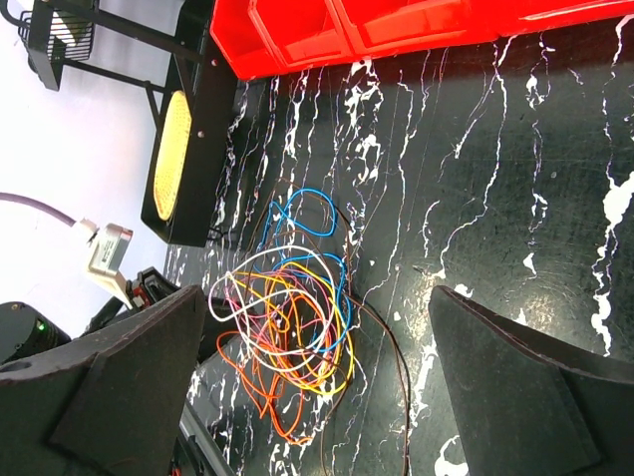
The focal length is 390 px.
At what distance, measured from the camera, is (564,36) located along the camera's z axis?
0.214 meters

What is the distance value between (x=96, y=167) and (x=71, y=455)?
2.509ft

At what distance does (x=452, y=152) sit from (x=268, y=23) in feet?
0.759

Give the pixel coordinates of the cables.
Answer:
[287, 327]

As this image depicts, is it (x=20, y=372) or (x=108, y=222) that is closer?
(x=20, y=372)

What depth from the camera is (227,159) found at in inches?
22.69

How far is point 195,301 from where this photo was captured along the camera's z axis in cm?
13.6

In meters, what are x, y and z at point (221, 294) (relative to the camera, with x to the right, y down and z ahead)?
(-0.131, 0.079, 0.539)

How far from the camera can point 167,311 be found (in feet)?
0.370

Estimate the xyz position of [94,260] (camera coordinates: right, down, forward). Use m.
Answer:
(-0.194, 0.020, 0.339)

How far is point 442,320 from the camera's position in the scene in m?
0.132

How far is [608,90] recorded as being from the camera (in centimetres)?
19.4

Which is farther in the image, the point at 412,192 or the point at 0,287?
the point at 0,287

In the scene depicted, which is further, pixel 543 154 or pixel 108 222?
pixel 108 222

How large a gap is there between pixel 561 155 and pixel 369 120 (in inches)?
6.52

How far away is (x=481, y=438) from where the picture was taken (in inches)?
3.96

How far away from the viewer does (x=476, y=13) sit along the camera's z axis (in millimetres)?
213

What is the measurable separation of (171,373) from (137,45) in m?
0.777
